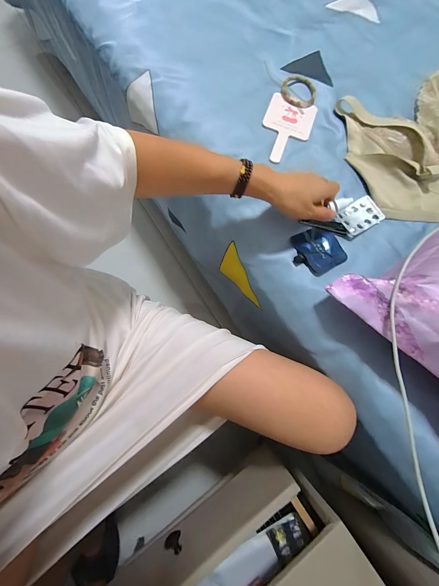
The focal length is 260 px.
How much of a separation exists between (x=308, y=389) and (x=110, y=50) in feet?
2.32

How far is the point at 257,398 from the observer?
341mm

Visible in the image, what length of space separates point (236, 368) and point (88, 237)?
0.786ft

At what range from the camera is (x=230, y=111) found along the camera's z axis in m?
0.45

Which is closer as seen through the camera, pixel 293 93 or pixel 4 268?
pixel 4 268

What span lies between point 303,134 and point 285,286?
0.29m

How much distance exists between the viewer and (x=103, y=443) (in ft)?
1.09

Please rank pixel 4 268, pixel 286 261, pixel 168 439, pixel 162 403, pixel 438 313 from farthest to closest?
pixel 168 439 > pixel 286 261 > pixel 162 403 > pixel 438 313 > pixel 4 268

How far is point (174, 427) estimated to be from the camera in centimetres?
45.7

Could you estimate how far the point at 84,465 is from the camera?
322mm

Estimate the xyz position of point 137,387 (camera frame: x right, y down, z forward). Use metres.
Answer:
(-0.113, 0.128, 0.353)

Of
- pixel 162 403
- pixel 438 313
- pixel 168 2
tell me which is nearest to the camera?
pixel 438 313

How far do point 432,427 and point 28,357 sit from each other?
46.5 cm

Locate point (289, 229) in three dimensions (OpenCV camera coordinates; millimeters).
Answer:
(112, -103, 410)

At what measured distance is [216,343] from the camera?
0.37m

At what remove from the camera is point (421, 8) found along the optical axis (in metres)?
0.57

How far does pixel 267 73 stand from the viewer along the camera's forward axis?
480mm

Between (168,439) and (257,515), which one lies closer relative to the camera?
(257,515)

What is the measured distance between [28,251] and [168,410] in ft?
0.82

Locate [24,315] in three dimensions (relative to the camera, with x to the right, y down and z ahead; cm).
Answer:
(-14.3, 1.6, 18.6)

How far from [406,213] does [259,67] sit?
1.285 feet

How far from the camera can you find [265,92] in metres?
0.47

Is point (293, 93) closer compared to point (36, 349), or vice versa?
point (36, 349)
